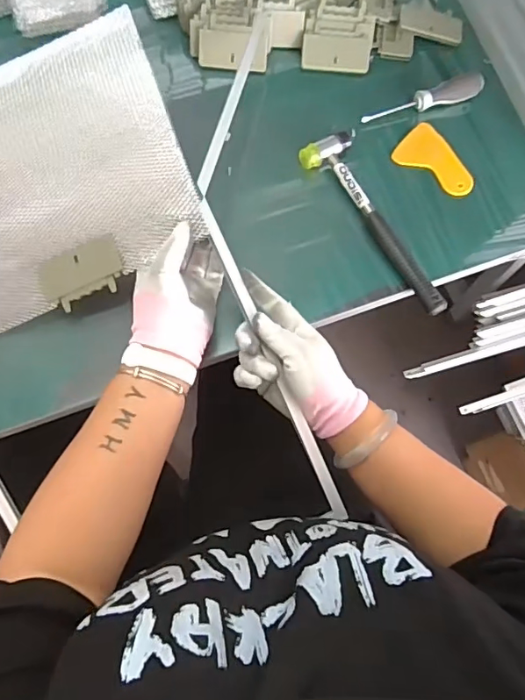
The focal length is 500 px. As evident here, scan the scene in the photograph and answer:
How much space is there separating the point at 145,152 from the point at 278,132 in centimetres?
73.7

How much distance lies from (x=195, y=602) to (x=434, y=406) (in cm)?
104.0

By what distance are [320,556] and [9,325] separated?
1.266ft

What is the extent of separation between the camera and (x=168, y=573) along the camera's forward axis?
0.330 meters

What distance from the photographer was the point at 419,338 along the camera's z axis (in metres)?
1.261

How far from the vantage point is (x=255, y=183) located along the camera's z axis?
4.148ft

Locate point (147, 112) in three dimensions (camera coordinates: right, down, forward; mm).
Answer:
(-119, -246, 520)

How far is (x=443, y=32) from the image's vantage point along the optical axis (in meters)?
0.654

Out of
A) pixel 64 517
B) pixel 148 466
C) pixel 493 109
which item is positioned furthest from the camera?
pixel 493 109

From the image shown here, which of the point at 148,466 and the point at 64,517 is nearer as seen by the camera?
the point at 64,517

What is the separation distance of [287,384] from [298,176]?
87.6 centimetres

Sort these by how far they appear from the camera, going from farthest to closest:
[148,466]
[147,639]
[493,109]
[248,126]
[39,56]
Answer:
[248,126]
[493,109]
[39,56]
[148,466]
[147,639]

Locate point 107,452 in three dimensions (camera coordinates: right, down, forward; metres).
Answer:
(-0.126, 0.083, 0.410)

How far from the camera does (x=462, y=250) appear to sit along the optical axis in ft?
2.633

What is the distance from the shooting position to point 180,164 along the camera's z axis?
1.630 feet

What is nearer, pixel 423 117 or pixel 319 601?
pixel 319 601

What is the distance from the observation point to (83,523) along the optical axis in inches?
15.20

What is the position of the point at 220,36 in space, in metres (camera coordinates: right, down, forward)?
(-0.051, -0.387, 0.619)

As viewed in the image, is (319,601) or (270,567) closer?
(319,601)

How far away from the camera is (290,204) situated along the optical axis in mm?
1258

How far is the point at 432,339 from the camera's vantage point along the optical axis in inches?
49.57

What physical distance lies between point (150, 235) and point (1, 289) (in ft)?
0.554

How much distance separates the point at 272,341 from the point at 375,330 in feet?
2.465
